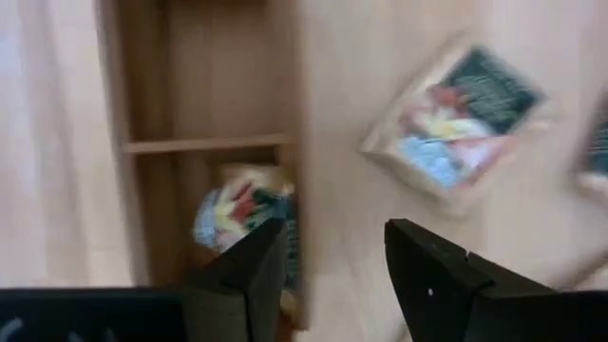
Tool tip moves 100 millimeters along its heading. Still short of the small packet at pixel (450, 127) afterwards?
No

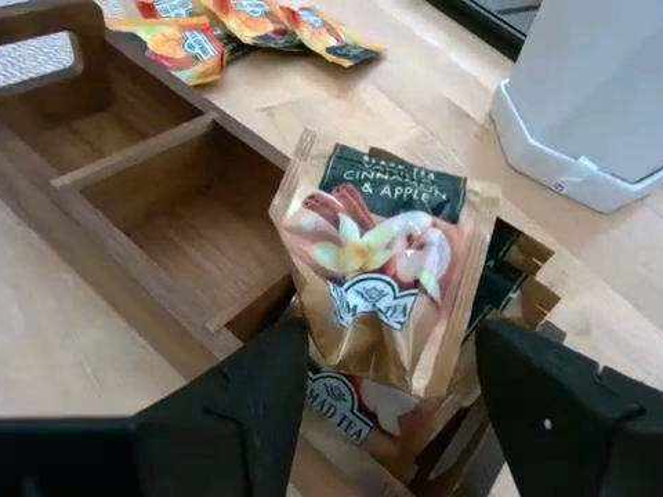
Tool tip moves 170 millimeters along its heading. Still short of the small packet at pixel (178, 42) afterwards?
Yes

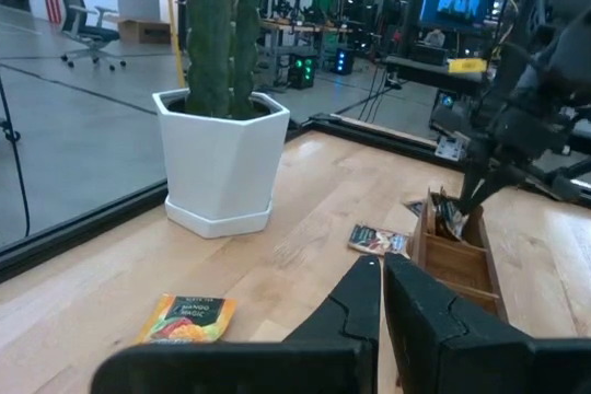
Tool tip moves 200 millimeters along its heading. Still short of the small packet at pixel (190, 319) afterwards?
No

